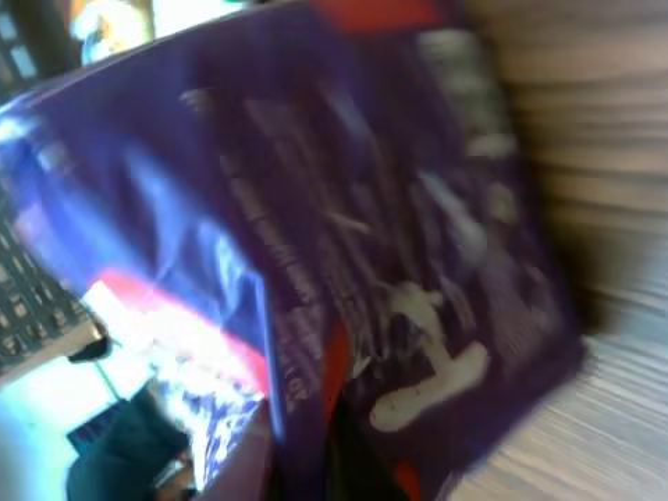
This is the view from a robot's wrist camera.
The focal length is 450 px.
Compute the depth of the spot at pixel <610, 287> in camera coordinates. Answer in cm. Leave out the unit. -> 13.1
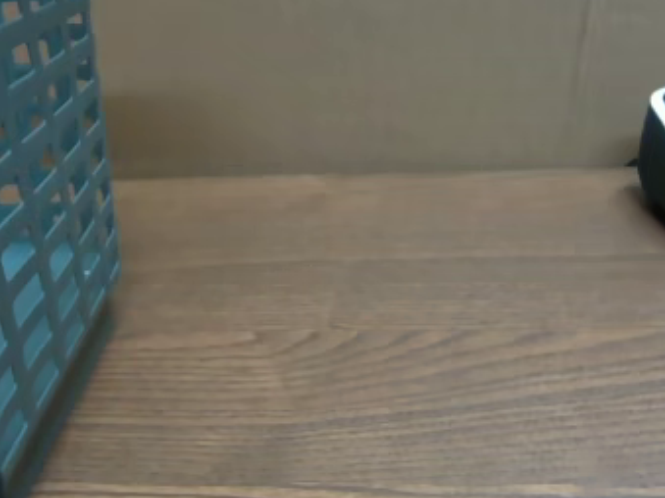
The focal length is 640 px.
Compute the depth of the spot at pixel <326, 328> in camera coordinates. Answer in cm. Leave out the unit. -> 40.1
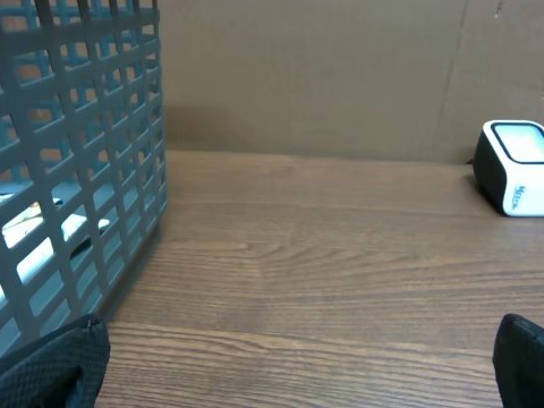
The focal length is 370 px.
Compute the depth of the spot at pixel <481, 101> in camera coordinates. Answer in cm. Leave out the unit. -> 54.2
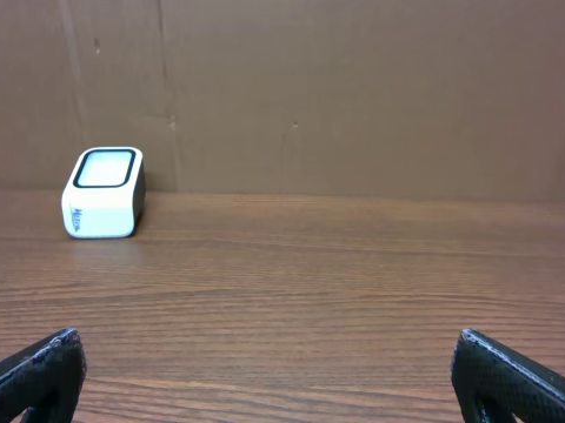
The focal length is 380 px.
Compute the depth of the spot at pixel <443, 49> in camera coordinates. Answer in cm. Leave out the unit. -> 55.5
